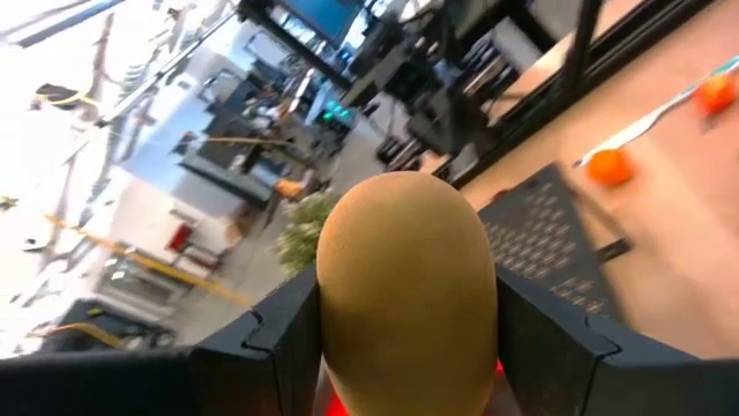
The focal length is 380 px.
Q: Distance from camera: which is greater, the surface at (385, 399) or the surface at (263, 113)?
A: The surface at (263, 113)
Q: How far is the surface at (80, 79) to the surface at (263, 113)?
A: 7.0 ft
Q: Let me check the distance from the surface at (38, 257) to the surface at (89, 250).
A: 1.6 ft
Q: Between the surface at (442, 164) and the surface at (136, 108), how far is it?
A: 17.0 ft
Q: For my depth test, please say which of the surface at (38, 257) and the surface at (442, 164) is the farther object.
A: The surface at (38, 257)
